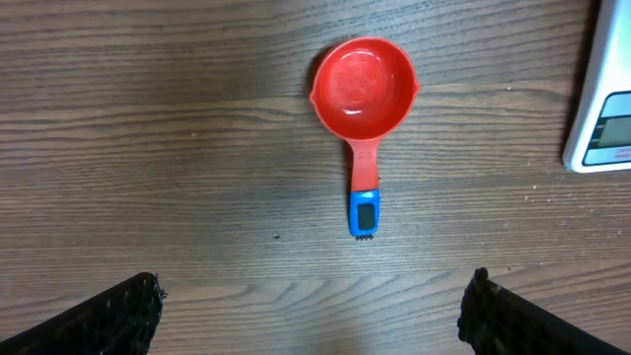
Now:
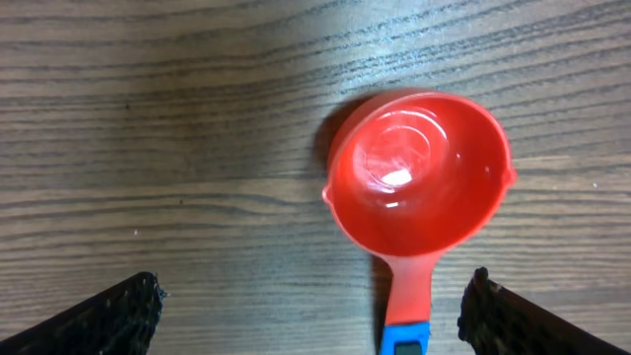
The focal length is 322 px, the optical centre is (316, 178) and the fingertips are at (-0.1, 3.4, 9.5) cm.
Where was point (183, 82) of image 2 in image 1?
[225, 35]
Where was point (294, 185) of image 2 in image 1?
[294, 102]
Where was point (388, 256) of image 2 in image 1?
[350, 140]
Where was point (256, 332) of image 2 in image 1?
[268, 206]
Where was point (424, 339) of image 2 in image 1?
[376, 203]
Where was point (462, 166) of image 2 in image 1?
[394, 84]
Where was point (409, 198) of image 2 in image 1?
[366, 108]
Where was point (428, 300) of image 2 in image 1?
[376, 173]
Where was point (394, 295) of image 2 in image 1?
[355, 169]
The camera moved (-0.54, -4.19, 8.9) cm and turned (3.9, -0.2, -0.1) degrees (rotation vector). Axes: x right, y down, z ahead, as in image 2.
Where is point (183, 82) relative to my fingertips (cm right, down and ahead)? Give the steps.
Match in image 1: (225, 35)
Lens distortion: small
Corrected for the turn = (225, 35) rotated by (-3.9, 0.2, 0.1) degrees = (229, 60)
Disparity in x = 229 - 183 = 46 px
Pixels from centre = 229 - 316 = -87 px
Depth = (focal length * move right - pixels from centre * move ahead) / disparity = (322 * (-0.54) - (-87) * 8.9) / 46 = (-173.88 - (-774.3)) / 46 = 600.42 / 46 = 13.1 cm
Right of the camera = (x - centre x) * depth / focal length = (183 - 316) * 13.1 / 322 = -5.4 cm
Down from the camera = (y - centre y) * depth / focal length = (82 - 178) * 13.1 / 322 = -3.9 cm
From the fingertips = (right, down, depth) - fingertips = (-5.4, -3.9, 13.1) - (-0.1, 3.4, 9.5) = (-5.3, -7.3, 3.6) cm
Would the fingertips close on that exact spot? no
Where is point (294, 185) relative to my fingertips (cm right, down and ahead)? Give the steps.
Match in image 1: (294, 102)
Lens distortion: small
Corrected for the turn = (294, 102) rotated by (-3.9, 0.2, 0.1) degrees = (296, 125)
Disparity in y = 125 - 185 = -60 px
Pixels from centre = 125 - 178 = -53 px
Depth = (focal length * move down - pixels from centre * move ahead) / disparity = (322 * (-4.19) - (-53) * 8.9) / (-60) = (-1349.18 - (-471.7)) / (-60) = -877.48 / (-60) = 14.6 cm
Right of the camera = (x - centre x) * depth / focal length = (294 - 316) * 14.6 / 322 = -1.0 cm
Down from the camera = (y - centre y) * depth / focal length = (185 - 178) * 14.6 / 322 = 0.3 cm
From the fingertips = (right, down, depth) - fingertips = (-1.0, 0.3, 14.6) - (-0.1, 3.4, 9.5) = (-0.9, -3.1, 5.1) cm
Would the fingertips close on that exact spot? no
